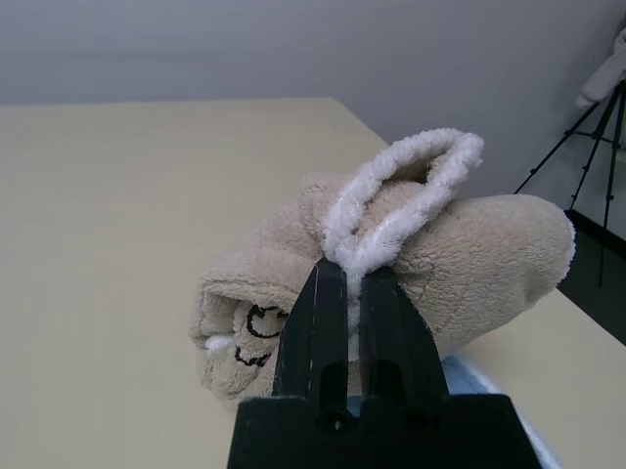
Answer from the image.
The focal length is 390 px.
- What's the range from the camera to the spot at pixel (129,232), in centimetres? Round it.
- Approximately 45 cm.
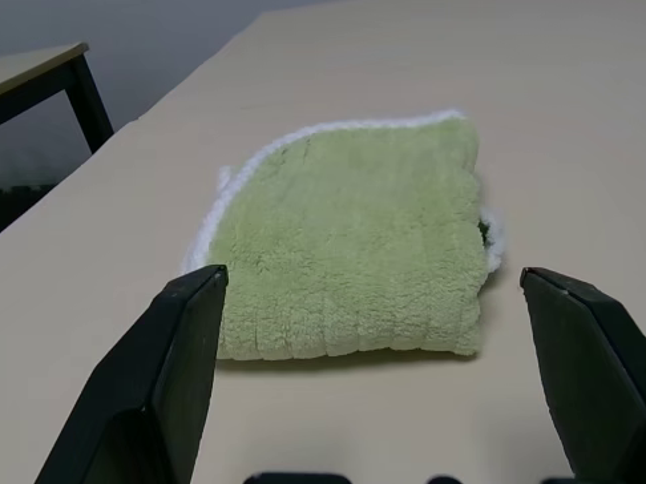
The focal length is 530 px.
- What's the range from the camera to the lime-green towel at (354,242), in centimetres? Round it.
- Approximately 21 cm.
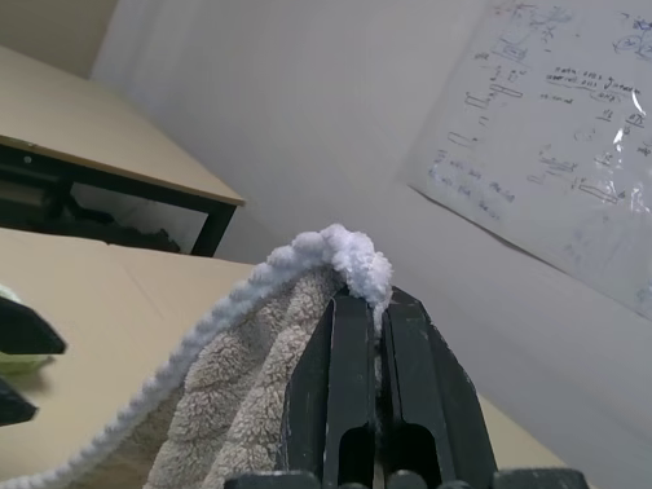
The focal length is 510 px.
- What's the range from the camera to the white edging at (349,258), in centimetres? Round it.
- Approximately 11 cm.
